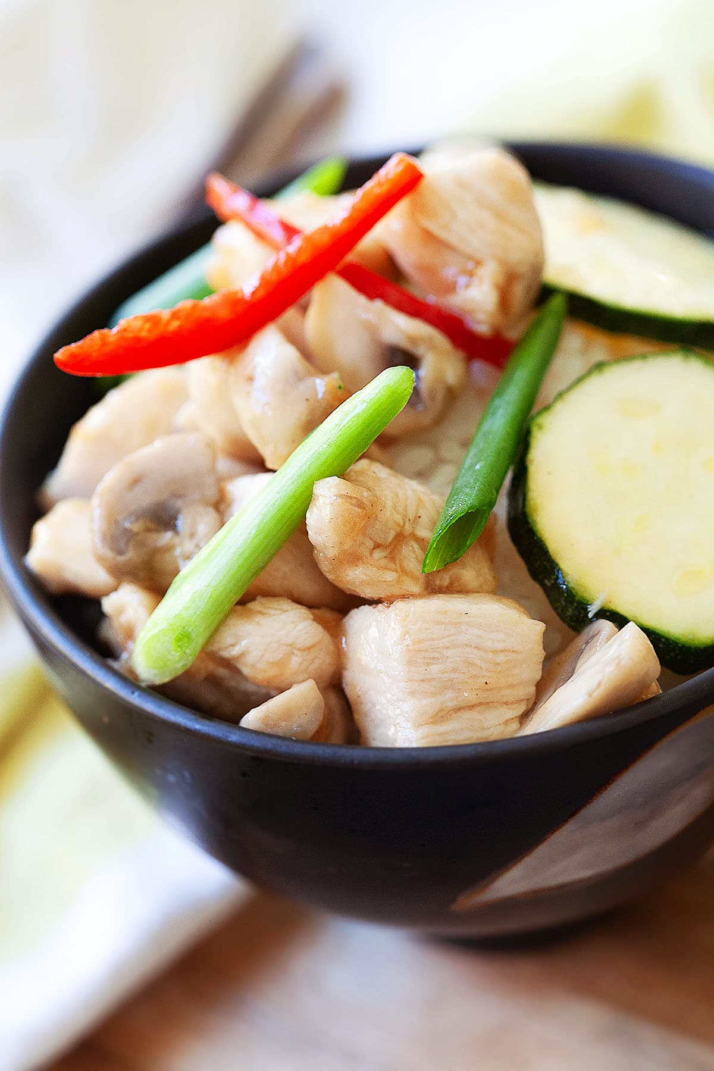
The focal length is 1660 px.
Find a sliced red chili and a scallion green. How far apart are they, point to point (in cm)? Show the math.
Sliced red chili: pixel (241, 304), depth: about 24.3 cm
Scallion green: pixel (260, 531), depth: about 22.6 cm
Offset in the image plane: about 3.4 cm
Depth offset = 24.3 - 22.6 = 1.7 cm
Straight-line distance = sqrt(offset in the image plane^2 + depth offset^2) = sqrt(3.4^2 + 1.7^2) = 3.8 cm
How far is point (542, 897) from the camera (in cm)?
24.1
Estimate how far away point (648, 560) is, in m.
0.23
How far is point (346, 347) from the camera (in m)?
0.25
